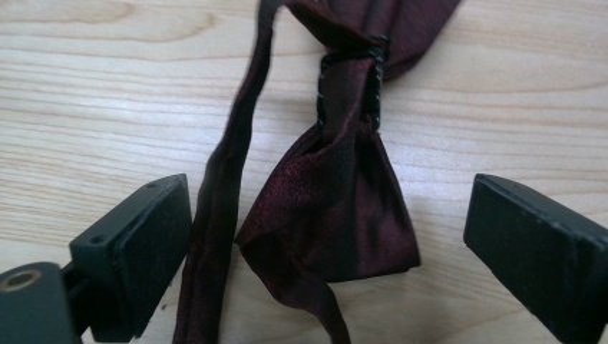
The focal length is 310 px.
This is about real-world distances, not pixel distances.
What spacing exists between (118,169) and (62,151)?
2.2cm

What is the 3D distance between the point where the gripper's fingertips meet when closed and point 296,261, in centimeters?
2.9

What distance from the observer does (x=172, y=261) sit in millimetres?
82

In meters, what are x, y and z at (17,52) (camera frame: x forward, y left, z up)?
(0.119, 0.109, 0.046)

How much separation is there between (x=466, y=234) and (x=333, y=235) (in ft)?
0.13

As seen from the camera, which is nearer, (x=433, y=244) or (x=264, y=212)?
(x=264, y=212)

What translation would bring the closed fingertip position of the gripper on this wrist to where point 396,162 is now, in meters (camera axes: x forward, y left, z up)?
(0.002, -0.025, 0.012)

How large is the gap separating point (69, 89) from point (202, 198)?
7.2cm

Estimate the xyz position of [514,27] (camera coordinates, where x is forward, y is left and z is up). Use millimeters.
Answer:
(125, -85, 59)

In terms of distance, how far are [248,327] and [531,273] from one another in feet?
0.27

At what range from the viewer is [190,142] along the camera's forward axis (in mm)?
115

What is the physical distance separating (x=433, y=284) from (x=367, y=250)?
3.4 cm

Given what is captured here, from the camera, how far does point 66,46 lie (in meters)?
0.12

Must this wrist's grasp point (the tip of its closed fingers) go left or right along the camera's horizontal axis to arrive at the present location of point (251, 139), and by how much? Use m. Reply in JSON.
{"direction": "left", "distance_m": 0.028}

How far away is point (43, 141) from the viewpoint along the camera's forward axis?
114 mm

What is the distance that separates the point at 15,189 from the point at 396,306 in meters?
0.14

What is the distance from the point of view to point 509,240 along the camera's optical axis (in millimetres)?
75

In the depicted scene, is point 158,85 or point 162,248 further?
point 158,85

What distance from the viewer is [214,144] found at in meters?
0.12

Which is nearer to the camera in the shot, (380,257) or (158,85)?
(380,257)

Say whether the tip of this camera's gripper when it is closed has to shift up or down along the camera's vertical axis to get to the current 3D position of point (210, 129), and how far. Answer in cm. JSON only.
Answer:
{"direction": "up", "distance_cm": 2.4}

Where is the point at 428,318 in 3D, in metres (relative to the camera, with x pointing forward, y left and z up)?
(0.106, -0.043, -0.050)

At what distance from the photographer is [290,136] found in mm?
116

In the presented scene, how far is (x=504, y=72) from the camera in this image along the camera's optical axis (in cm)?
12.1

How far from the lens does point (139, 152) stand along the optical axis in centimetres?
11.4
